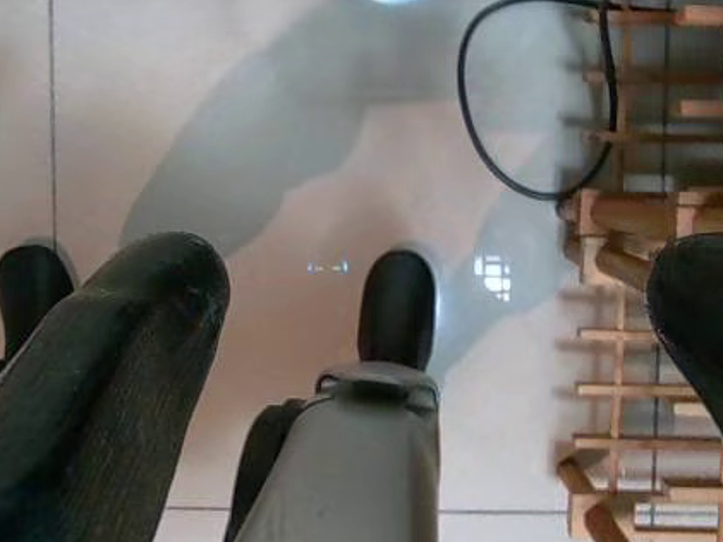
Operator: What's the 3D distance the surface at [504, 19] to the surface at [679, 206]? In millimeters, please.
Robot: 319 mm
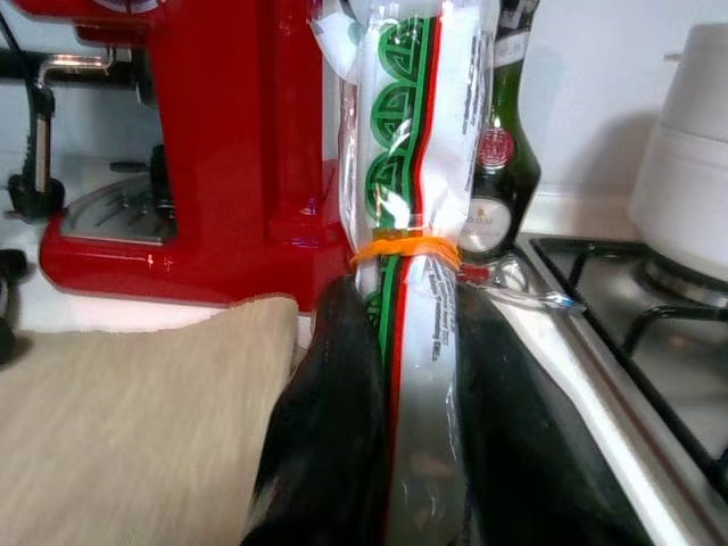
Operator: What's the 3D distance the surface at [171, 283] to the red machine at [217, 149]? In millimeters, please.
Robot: 105 mm
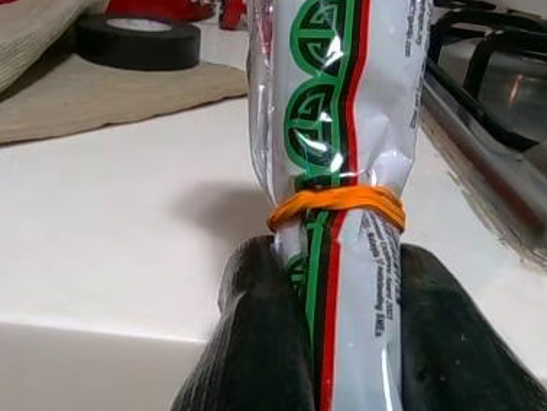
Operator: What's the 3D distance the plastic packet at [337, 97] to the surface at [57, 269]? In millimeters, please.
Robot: 88 mm
